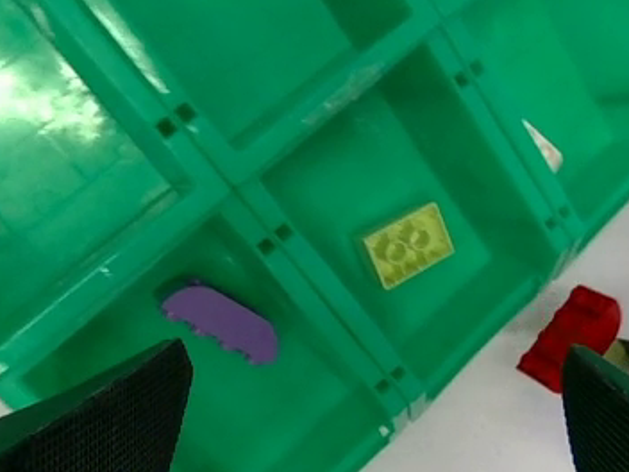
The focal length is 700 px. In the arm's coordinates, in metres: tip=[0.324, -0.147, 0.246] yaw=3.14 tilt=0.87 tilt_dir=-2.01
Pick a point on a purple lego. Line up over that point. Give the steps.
Purple lego: pixel (213, 317)
Where the gripper would land: (188, 255)
Gap right in the picture ≈ 0.007 m
Gap up in the picture ≈ -0.028 m
Picture right, in the arm's axes = (cos(yaw), sin(yaw)) = (cos(3.14), sin(3.14)) = (-1.000, 0.002)
Picture up, in the arm's axes = (-sin(yaw), cos(yaw)) = (-0.002, -1.000)
Move = gap right × picture right + gap up × picture up = 0.007 × (-1.000, 0.002) + (-0.028) × (-0.002, -1.000) = (-0.007, 0.028) m
Goal = tip + move = (0.324, -0.147) + (-0.007, 0.028) = (0.317, -0.119) m
Distance to move = √((-0.007)² + 0.028²) = 0.029 m
Already lined up (within 0.02 m)? 0.029 ≥ 0.02, so no
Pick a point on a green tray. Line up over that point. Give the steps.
Green tray: pixel (138, 67)
Where the gripper would land: (188, 255)
Gap right in the picture ≈ -0.029 m
Gap up in the picture ≈ 0.080 m
Picture right, in the arm's axes = (cos(yaw), sin(yaw)) = (cos(3.14), sin(3.14)) = (-1.000, 0.002)
Picture up, in the arm's axes = (-sin(yaw), cos(yaw)) = (-0.002, -1.000)
Move = gap right × picture right + gap up × picture up = -0.029 × (-1.000, 0.002) + 0.080 × (-0.002, -1.000) = (0.029, -0.080) m
Goal = tip + move = (0.324, -0.147) + (0.029, -0.080) = (0.353, -0.227) m
Distance to move = √(0.029² + (-0.080)²) = 0.085 m
Already lined up (within 0.02 m)? 0.085 ≥ 0.02, so no
